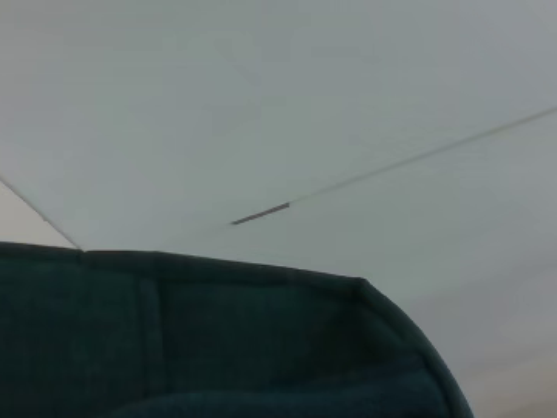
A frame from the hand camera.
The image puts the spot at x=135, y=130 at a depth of 53.3cm.
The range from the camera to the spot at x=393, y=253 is 78.7cm.
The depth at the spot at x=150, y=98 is 50.6cm.
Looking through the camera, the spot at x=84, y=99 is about 49.4cm away.
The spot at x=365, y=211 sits 70.2cm from the camera.
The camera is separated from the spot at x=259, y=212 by 66.3cm.
